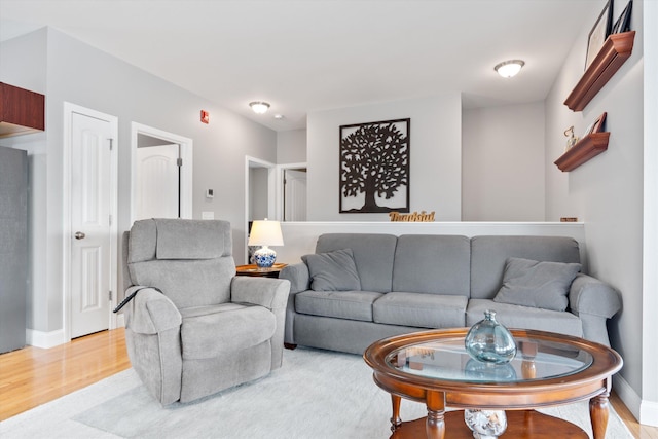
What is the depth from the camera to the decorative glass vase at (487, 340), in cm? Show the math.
Opposite edges: (491, 310), (491, 363)
Physical size across the view ≈ 19.3 cm
Size in pixels = 363 - 310 = 53 px
Focal length ≈ 400 px
Distance = focal length · physical size / size in pixels = 400 · 19.3 / 53 = 145.7 cm
